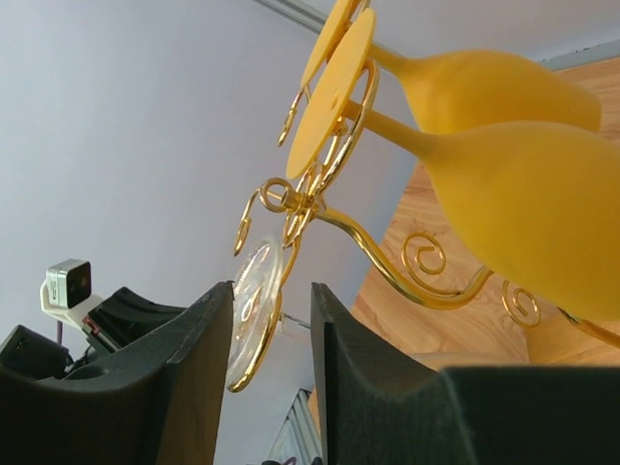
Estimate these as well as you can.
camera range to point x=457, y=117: 23 cm
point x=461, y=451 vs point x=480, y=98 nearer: point x=461, y=451
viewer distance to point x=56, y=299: 41 cm
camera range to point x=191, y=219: 86 cm
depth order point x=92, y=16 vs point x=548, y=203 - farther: point x=92, y=16
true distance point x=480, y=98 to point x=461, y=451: 23 cm
